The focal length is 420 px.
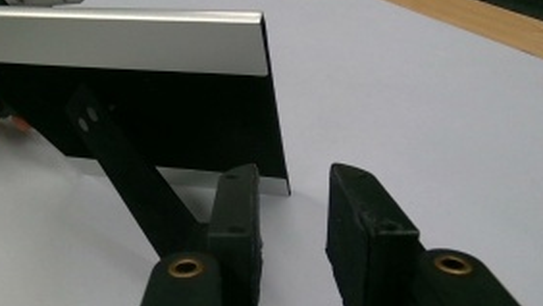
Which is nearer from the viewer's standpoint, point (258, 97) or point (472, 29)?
point (258, 97)

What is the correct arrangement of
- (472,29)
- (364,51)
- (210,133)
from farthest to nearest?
(472,29) > (364,51) > (210,133)

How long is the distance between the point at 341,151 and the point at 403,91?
0.087 m

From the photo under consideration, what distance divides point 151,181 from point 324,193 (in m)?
0.124

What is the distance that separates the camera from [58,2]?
0.264 m

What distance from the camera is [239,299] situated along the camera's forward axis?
0.246ft

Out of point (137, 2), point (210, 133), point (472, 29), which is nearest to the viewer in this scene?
point (210, 133)

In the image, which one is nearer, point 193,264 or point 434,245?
point 193,264

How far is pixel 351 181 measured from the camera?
0.094 m

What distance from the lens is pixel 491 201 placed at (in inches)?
10.88

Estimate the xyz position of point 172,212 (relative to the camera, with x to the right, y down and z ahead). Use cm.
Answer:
(-5.0, 3.0, 20.8)

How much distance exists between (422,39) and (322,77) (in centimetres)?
10.9

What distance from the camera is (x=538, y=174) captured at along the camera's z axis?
29.0 cm

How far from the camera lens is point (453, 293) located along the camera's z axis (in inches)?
2.47

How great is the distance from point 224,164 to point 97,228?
10.1cm

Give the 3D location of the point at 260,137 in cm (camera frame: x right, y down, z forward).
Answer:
(-0.6, -0.8, 22.3)

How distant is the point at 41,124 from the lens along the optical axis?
0.258m

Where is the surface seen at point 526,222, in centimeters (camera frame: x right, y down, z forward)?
(16.0, 4.4, 26.5)

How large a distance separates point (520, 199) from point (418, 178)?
0.064 metres

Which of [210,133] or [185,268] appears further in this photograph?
[210,133]

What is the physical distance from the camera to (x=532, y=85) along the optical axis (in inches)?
13.78

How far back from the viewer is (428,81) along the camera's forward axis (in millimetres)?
359

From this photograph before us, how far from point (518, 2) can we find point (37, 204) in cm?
201.1
